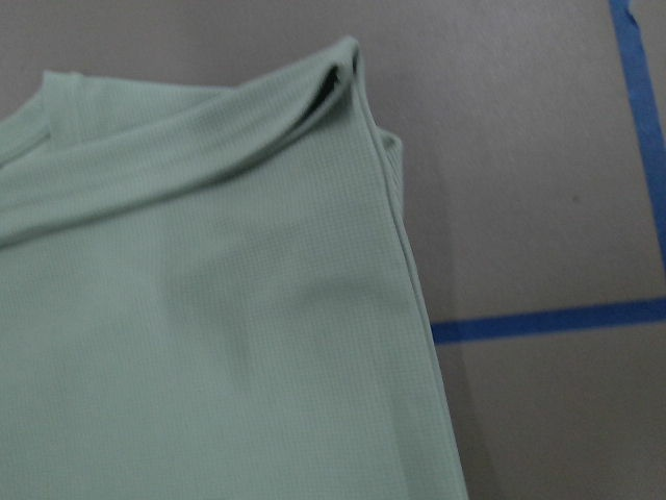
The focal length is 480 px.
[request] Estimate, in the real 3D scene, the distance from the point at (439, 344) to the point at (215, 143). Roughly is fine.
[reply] 0.15m.
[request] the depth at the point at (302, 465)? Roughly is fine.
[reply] 0.22m.
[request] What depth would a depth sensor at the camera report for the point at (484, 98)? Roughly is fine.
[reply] 0.22m.
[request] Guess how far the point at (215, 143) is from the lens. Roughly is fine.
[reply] 0.24m.
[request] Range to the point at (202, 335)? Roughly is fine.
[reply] 0.24m.
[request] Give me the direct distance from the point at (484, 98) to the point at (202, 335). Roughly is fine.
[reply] 0.18m.
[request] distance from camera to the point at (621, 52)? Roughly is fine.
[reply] 0.21m.
